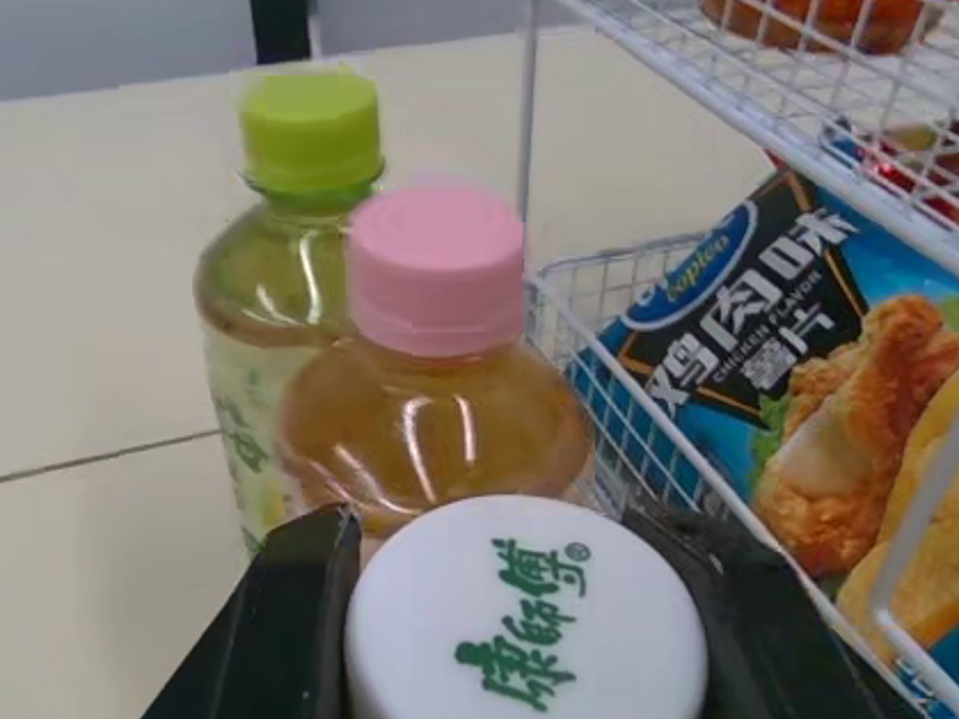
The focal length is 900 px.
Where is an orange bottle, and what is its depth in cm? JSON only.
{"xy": [429, 408], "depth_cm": 14.8}
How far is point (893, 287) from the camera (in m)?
0.223
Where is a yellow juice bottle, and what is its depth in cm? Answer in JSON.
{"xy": [527, 653], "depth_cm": 7.2}
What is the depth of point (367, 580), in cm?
7.8
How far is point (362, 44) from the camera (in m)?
0.827
